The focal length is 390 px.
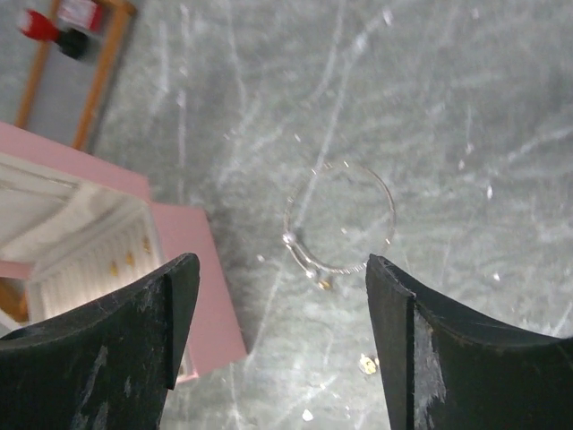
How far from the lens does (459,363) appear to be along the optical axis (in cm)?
6.5

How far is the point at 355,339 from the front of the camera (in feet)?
1.163

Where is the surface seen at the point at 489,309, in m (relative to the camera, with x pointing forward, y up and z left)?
(0.302, -0.075, -0.161)

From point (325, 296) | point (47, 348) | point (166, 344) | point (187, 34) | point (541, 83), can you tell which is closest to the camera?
point (47, 348)

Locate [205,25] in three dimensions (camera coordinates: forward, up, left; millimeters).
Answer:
(476, 232, 99)

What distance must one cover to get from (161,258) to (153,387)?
27.4 cm

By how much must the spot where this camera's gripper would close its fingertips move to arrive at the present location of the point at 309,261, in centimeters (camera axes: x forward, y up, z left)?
(23.5, -2.7, -2.4)

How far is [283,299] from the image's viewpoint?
1.296 ft

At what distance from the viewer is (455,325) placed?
74 mm

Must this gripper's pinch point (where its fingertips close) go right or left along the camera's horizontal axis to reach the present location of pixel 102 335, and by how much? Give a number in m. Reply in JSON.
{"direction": "left", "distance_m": 0.036}

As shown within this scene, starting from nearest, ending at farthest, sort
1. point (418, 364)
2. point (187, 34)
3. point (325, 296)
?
point (418, 364)
point (325, 296)
point (187, 34)

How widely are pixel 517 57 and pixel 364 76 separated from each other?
0.128 m

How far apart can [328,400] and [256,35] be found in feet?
1.281

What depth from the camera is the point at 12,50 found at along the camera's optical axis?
27.68 inches

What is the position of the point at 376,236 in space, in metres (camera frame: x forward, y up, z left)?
(0.352, -0.019, -0.082)

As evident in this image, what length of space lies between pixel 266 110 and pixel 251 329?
235 millimetres

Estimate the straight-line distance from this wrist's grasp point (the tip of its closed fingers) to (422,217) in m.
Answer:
0.219

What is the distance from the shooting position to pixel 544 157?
0.290 meters

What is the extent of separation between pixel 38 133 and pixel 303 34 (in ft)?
1.587

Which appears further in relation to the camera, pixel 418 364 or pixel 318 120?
pixel 318 120

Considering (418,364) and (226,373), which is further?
(226,373)

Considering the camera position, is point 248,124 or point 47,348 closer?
point 47,348

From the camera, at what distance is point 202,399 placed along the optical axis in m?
0.439

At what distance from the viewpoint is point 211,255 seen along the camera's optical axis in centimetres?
42.9

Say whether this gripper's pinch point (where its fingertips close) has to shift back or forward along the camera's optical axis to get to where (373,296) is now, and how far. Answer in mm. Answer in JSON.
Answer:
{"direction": "back", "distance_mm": 19}

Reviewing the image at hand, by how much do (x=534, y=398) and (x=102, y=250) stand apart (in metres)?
0.452

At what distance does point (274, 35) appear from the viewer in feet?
1.390
